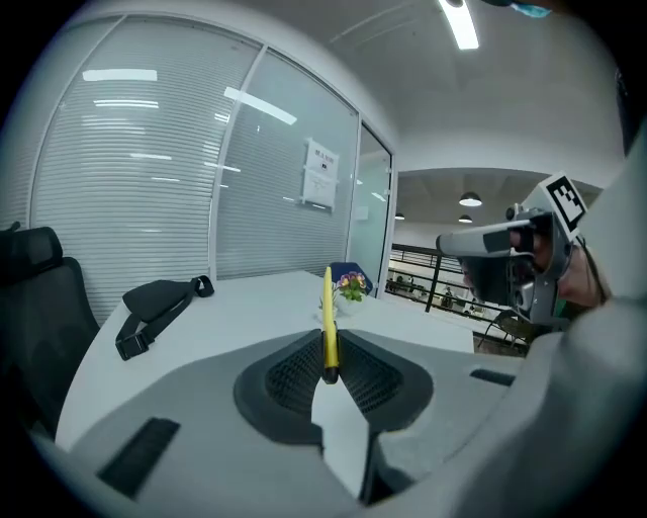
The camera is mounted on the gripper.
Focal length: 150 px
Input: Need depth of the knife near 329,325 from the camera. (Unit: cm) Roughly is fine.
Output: about 11 centimetres
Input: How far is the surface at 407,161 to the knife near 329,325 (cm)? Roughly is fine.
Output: about 262 centimetres
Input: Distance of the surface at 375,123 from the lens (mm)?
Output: about 1427 millimetres
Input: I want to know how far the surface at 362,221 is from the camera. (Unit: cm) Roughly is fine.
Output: about 160 centimetres
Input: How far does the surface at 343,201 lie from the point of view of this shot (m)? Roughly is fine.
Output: about 1.28 metres
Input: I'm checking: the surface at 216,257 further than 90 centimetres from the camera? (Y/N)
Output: N
